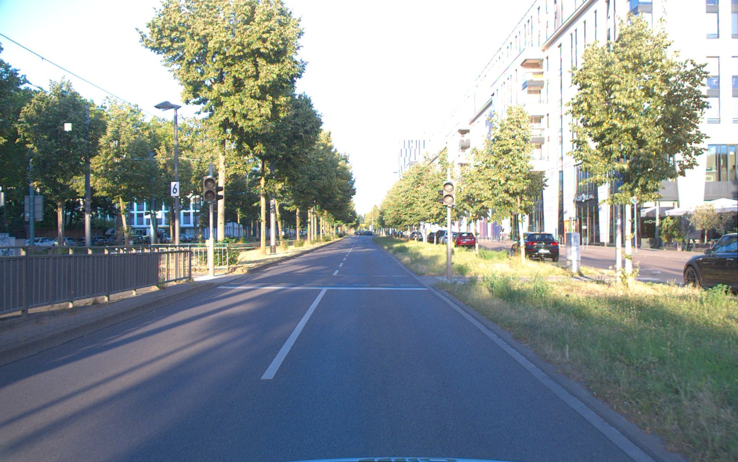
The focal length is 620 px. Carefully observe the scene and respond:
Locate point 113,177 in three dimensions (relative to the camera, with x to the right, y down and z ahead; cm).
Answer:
(-1780, -322, 4231)

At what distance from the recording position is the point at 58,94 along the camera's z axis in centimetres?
3385

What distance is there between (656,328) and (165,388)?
21.7 ft

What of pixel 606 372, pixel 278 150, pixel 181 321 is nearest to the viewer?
pixel 606 372

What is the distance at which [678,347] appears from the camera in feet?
23.6

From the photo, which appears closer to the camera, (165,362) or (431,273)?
(165,362)

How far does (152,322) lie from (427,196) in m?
44.8

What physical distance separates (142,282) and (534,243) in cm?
2118

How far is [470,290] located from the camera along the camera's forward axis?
1563 cm

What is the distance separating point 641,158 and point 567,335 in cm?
664

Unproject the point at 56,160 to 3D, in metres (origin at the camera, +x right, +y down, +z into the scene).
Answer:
(-16.65, -3.33, 32.46)

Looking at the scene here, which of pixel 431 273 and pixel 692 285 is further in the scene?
pixel 431 273

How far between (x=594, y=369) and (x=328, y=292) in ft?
32.5

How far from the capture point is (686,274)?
1563 centimetres

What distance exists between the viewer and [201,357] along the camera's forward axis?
764 cm

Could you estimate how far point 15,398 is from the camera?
18.9 feet

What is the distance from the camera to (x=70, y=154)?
33.1 metres

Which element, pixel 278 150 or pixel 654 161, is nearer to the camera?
pixel 654 161

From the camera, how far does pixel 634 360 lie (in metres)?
6.77

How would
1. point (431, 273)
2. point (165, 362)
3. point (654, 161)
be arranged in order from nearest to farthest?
point (165, 362)
point (654, 161)
point (431, 273)

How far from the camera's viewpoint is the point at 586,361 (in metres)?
6.95

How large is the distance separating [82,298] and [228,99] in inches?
521

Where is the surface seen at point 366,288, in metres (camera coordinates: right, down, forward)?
(-0.24, 1.60, 17.21)
